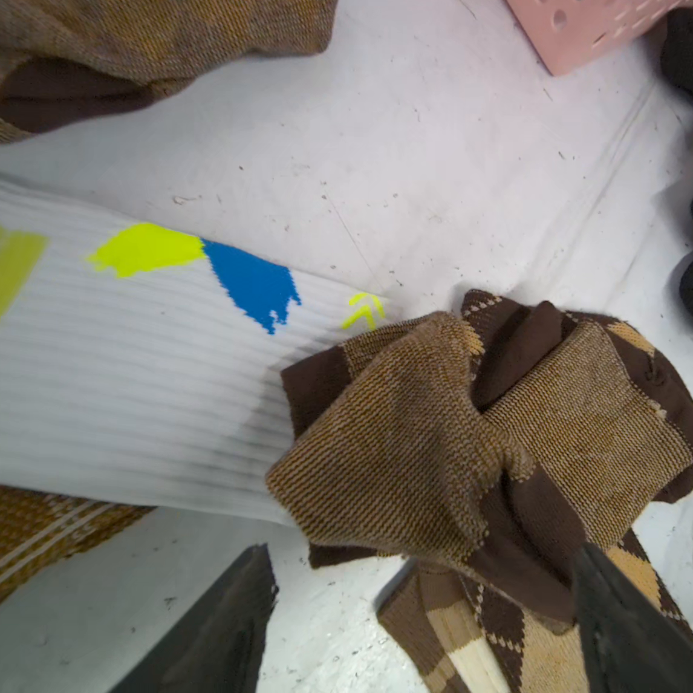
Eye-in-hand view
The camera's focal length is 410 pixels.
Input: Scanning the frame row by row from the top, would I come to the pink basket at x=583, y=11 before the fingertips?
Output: yes
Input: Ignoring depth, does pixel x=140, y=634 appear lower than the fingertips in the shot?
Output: yes
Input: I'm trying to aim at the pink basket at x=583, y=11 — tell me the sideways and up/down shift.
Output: 7.6 centimetres to the right; 12.4 centimetres up
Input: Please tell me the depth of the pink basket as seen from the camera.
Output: approx. 17.8 centimetres
